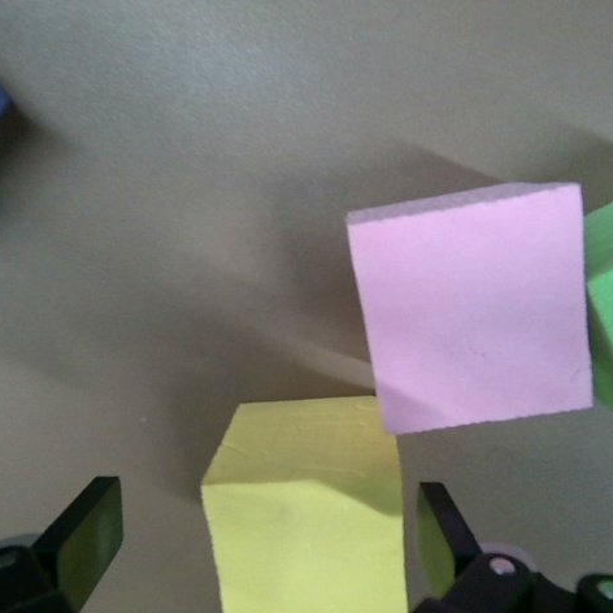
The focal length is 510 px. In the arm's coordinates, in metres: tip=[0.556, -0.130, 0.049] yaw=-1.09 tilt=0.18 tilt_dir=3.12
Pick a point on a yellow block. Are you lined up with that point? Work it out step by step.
Yellow block: pixel (301, 486)
Spot straight below the gripper: (269, 507)
Gap right in the image ≈ 0.011 m
Gap up in the image ≈ 0.010 m
Image right, in the arm's axes = (cos(yaw), sin(yaw)) = (cos(-1.09), sin(-1.09)) = (0.462, -0.887)
Image up, in the arm's axes = (-sin(yaw), cos(yaw)) = (0.887, 0.462)
Move = gap right × image right + gap up × image up = 0.011 × (0.462, -0.887) + 0.010 × (0.887, 0.462) = (0.014, -0.005) m
New position = tip + move = (0.556, -0.130) + (0.014, -0.005) = (0.570, -0.135) m
Length of the move = √(0.014² + (-0.005)²) = 0.015 m
Lined up (within 0.02 m)? 0.015 < 0.02, so yes
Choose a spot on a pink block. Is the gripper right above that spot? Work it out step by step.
Pink block: pixel (472, 286)
Spot straight below the gripper: (269, 507)
Gap right in the image ≈ 0.059 m
Gap up in the image ≈ 0.074 m
Image right, in the arm's axes = (cos(yaw), sin(yaw)) = (cos(-1.09), sin(-1.09)) = (0.462, -0.887)
Image up, in the arm's axes = (-sin(yaw), cos(yaw)) = (0.887, 0.462)
Move = gap right × image right + gap up × image up = 0.059 × (0.462, -0.887) + 0.074 × (0.887, 0.462) = (0.093, -0.018) m
New position = tip + move = (0.556, -0.130) + (0.093, -0.018) = (0.649, -0.148) m
Length of the move = √(0.093² + (-0.018)²) = 0.095 m
Lined up (within 0.02 m)? 0.095 ≥ 0.02, so no
